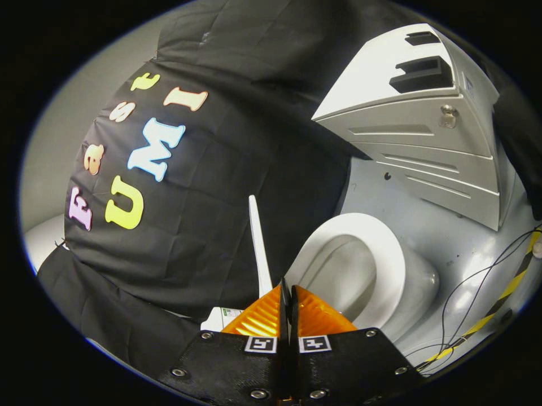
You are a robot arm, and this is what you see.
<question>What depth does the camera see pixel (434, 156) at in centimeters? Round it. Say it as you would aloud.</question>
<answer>twenty-one centimetres</answer>
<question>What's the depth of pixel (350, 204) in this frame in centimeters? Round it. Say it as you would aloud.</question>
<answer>one hundred two centimetres</answer>
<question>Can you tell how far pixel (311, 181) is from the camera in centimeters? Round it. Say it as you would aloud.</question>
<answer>one hundred eleven centimetres</answer>
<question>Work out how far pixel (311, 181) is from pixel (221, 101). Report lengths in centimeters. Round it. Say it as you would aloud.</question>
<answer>eighty-two centimetres</answer>
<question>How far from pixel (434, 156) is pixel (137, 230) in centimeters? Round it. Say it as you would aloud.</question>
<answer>one hundred twenty-nine centimetres</answer>
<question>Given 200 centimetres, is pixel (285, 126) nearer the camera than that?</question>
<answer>yes</answer>
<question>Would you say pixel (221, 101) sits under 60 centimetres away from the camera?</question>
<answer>no</answer>
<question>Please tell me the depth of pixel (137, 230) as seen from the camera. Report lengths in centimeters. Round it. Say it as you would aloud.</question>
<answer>eighty-seven centimetres</answer>
